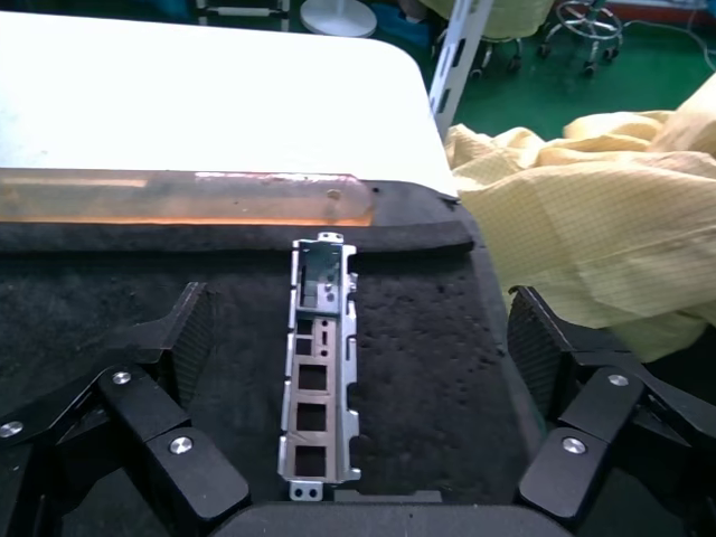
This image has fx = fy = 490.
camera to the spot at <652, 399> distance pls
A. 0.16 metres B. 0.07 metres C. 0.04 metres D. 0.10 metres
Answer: D
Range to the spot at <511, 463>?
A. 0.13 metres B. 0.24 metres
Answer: B
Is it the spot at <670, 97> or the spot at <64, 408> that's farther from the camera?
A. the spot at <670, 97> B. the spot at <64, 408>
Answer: A
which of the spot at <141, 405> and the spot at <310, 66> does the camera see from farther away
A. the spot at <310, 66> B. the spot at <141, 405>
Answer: A
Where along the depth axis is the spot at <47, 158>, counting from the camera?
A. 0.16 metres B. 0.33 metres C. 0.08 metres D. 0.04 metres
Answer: B
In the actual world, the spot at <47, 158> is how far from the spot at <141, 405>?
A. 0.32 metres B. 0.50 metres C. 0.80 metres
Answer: A
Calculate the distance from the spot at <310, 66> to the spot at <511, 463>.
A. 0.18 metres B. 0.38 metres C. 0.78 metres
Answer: B
